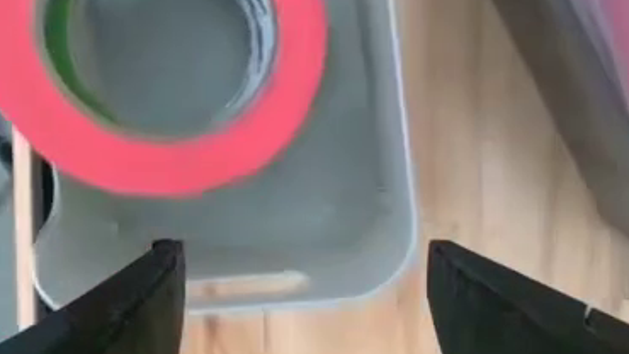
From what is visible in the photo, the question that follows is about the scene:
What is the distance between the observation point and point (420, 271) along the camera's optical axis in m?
0.260

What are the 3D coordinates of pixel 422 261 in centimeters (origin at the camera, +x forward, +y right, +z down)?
(26.0, 4.9, 3.9)

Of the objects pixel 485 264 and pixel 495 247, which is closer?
pixel 485 264

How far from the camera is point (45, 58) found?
0.169 m

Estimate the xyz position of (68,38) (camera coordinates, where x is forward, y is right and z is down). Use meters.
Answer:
(0.189, -0.088, -0.050)

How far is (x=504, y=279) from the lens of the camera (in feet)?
0.292

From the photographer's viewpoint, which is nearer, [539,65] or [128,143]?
[128,143]

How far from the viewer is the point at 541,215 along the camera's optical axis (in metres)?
0.254

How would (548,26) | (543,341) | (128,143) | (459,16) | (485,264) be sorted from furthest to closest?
1. (459,16)
2. (548,26)
3. (128,143)
4. (485,264)
5. (543,341)

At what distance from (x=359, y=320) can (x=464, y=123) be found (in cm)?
10.3

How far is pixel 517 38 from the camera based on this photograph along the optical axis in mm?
245

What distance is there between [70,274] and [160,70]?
106 millimetres

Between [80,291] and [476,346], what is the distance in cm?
15.8

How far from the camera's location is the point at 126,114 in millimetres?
261

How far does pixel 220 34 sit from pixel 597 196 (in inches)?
7.16

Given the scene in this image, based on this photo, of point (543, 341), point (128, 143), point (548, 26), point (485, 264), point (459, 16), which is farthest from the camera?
point (459, 16)

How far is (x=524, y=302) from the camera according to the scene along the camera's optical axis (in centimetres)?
8.1

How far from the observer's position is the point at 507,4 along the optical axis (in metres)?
0.240

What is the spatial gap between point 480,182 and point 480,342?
17.5 centimetres

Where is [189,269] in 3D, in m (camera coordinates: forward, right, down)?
(0.264, -0.061, 0.045)

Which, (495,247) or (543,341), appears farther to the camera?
(495,247)

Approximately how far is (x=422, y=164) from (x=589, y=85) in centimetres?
7.5

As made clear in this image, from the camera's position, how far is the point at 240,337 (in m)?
0.267
